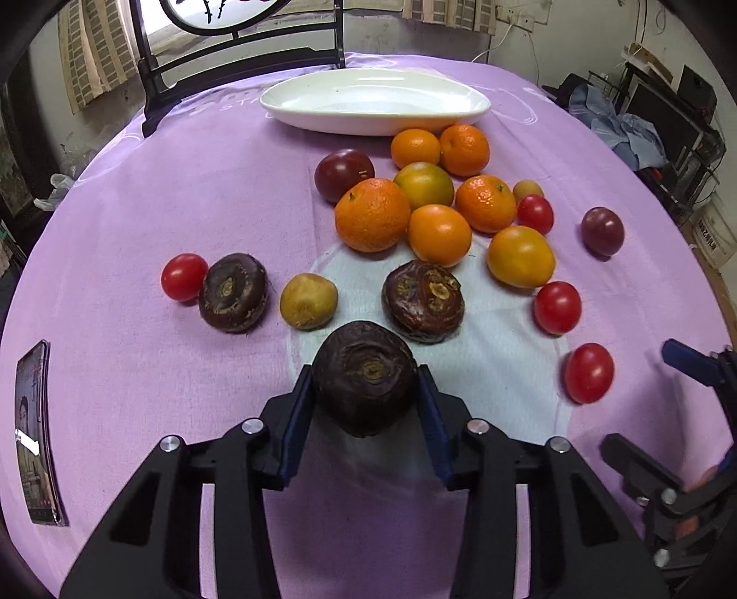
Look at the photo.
If I poke the right side of the small red tomato at pixel (183, 275), as seen in the image, does it move closer to the dark brown fruit at pixel (364, 367)?
1. no 2. yes
Answer:
1
Suppose a half-photo thumbnail must exclude the small red tomato at pixel (183, 275). Which half, right or left, should it show?
1. right 2. left
Answer:
1
